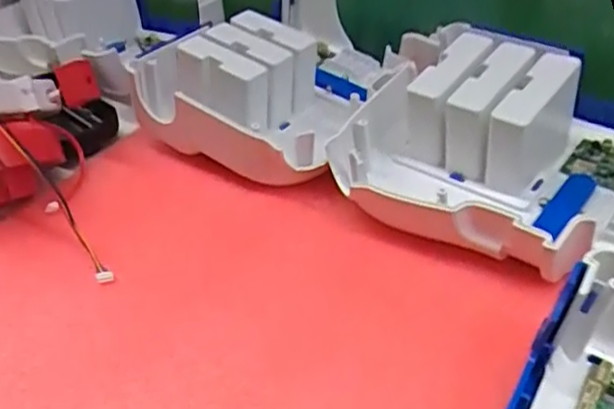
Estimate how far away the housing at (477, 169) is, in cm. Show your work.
Endpoints: (328, 142), (594, 234)
Actual span ~ 14.3 cm
Apparent span = sqrt((594 - 328)**2 + (234 - 142)**2) = 281 px
Focal length ~ 630 px
Distance from the camera = focal length * actual span / apparent span = 630 * 14.3 / 281 = 32.1 cm
